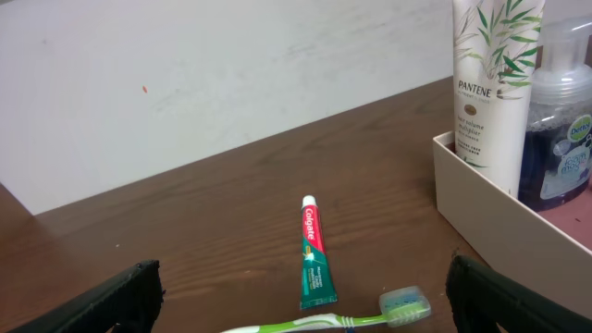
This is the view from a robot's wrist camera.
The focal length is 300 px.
1. closest to fingertips? the bottle seen at (558, 140) / the toothpaste seen at (317, 295)
It would be the toothpaste.
2. Which way should the end effector shift to line up with the toothbrush seen at (405, 308), left or right?
Right, that's it.
3. Compute the distance along the gripper's forward axis from the finger tips to the toothbrush seen at (405, 308). Measure in cm.
The toothbrush seen at (405, 308): 9.2 cm.
